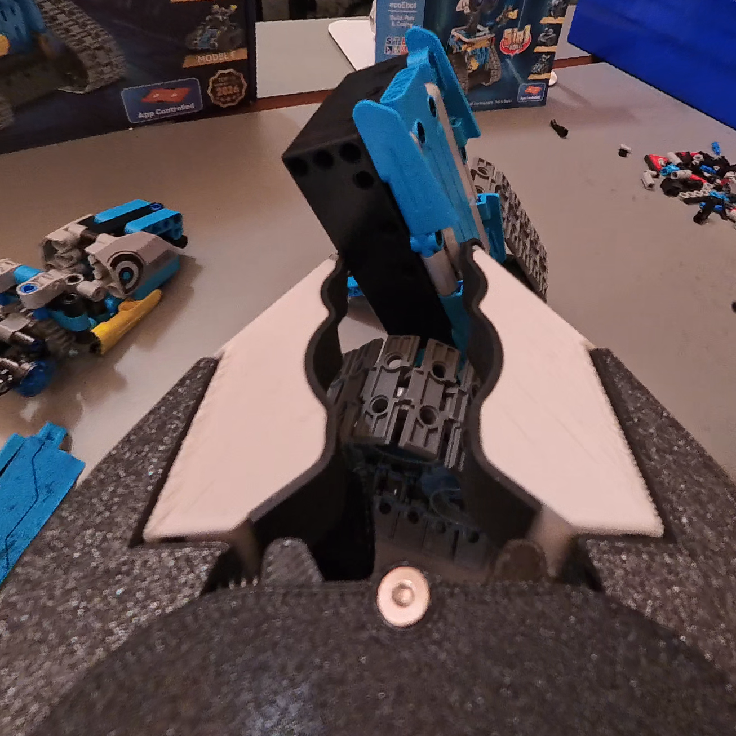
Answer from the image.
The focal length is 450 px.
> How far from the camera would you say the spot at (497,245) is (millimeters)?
Estimated at 180 mm.
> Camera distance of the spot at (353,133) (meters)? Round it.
The depth is 0.10 m.
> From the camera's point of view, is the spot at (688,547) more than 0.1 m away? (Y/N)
N
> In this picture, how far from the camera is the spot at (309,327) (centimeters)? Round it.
The depth is 10 cm.
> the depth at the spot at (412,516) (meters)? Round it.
It's about 0.17 m away.
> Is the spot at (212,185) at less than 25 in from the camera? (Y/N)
Y
